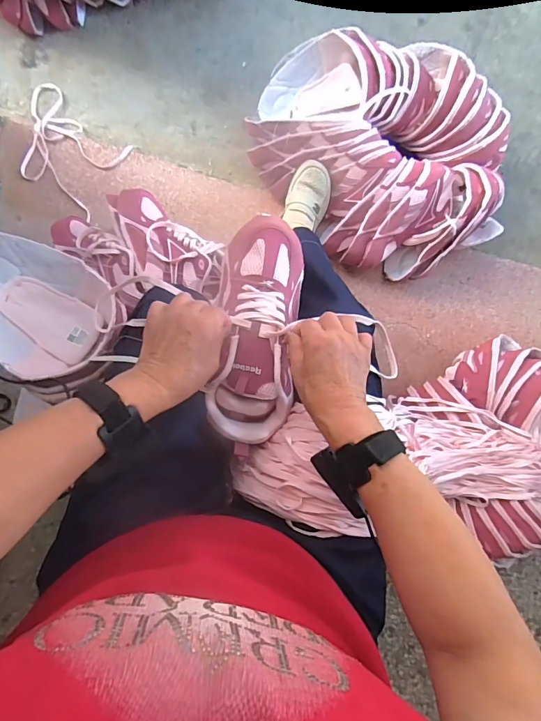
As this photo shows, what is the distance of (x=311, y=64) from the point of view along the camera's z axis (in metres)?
0.909

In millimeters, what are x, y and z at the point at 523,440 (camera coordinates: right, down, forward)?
(459, 145, 775)

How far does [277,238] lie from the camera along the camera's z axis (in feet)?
1.587

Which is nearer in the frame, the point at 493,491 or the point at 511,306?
the point at 493,491

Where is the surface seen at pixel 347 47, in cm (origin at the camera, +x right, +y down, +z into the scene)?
(16.2, -66.1, 89.9)

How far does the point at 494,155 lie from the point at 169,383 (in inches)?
36.65

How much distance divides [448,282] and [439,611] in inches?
31.92

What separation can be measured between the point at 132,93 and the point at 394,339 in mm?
826

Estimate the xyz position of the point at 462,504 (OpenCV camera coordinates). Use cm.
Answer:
(34.9, 26.2, 77.5)

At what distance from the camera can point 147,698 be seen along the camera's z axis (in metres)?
0.180

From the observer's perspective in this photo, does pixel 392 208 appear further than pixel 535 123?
No

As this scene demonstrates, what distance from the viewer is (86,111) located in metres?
0.964

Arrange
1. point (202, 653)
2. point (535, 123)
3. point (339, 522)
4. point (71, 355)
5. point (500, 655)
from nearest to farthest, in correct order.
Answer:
point (202, 653), point (500, 655), point (339, 522), point (71, 355), point (535, 123)

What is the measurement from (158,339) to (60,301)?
0.292 metres

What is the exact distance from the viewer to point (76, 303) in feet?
1.993

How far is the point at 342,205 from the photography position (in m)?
0.902

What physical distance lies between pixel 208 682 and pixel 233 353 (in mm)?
299

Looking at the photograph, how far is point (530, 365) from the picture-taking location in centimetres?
82.0

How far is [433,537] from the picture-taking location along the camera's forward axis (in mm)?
306

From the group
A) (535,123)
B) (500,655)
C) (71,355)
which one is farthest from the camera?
(535,123)

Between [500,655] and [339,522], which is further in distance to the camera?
[339,522]

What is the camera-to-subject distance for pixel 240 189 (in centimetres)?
93.0

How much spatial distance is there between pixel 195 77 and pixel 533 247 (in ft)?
2.993
